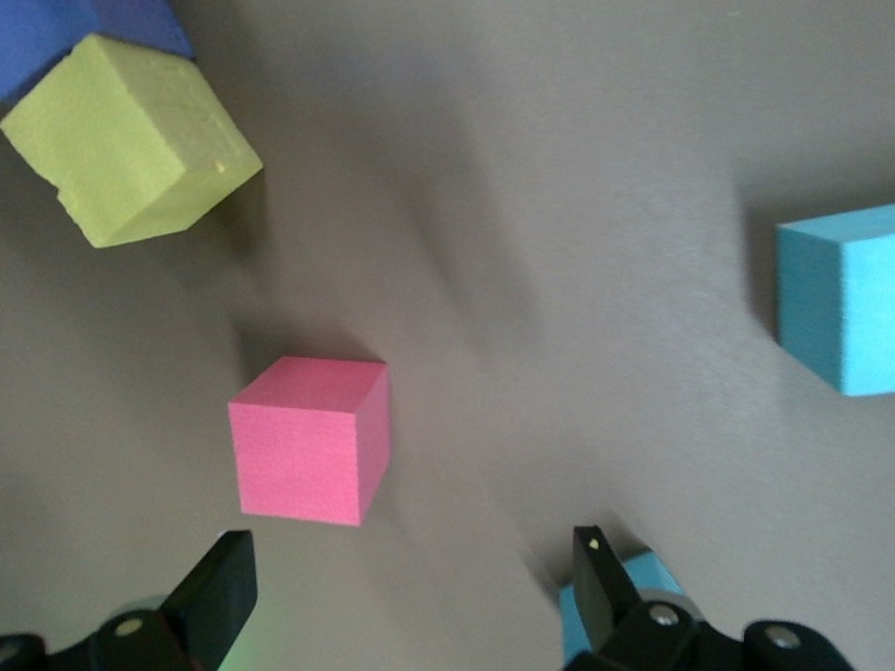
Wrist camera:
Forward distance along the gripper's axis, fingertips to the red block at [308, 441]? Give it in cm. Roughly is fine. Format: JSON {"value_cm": 8}
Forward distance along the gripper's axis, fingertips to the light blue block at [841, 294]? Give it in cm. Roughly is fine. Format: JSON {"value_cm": 3}
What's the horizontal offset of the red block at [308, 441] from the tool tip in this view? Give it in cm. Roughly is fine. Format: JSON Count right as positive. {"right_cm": -5}
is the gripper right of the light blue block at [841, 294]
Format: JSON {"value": false}
